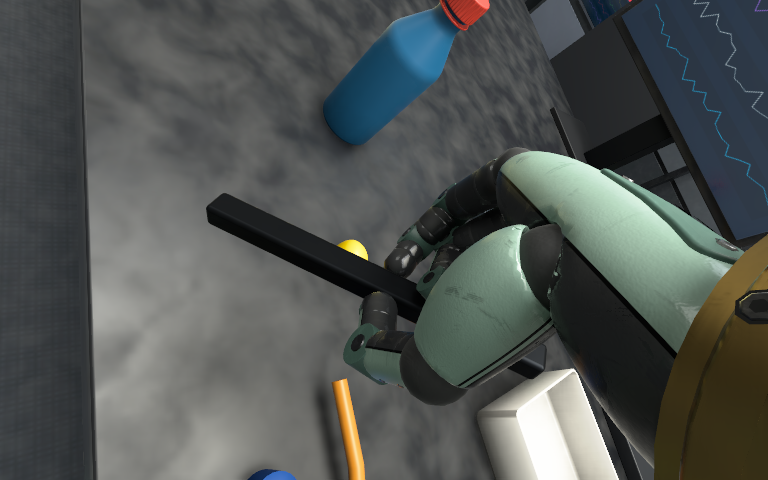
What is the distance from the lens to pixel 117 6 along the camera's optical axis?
0.871 feet

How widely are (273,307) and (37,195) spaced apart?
0.863m

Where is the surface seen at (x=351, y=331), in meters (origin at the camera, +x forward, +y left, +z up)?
(0.293, 0.025, -0.070)

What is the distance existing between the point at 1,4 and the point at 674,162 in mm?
2775

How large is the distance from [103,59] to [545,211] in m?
0.292

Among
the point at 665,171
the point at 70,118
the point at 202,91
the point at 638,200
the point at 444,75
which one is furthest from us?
the point at 665,171

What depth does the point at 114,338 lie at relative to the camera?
0.198 m

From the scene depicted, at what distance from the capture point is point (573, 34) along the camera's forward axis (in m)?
1.599

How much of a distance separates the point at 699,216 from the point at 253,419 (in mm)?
2601

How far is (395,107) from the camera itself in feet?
1.069

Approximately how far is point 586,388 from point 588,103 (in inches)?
44.51

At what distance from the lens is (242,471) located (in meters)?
0.213

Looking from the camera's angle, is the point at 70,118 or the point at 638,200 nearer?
the point at 638,200

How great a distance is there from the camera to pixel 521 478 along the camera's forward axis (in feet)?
1.022

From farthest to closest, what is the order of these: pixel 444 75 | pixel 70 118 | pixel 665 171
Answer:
1. pixel 665 171
2. pixel 70 118
3. pixel 444 75

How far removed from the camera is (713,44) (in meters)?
0.653

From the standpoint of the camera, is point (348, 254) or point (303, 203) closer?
point (348, 254)

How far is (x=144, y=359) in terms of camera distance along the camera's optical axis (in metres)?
0.203

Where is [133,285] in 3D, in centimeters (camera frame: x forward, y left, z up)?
(21.1, 13.8, -2.5)

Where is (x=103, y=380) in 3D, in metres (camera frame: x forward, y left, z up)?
(0.189, 0.138, -0.069)

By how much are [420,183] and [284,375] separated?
0.252 meters

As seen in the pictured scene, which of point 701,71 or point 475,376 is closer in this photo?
point 475,376

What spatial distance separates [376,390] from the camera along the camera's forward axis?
0.288 metres
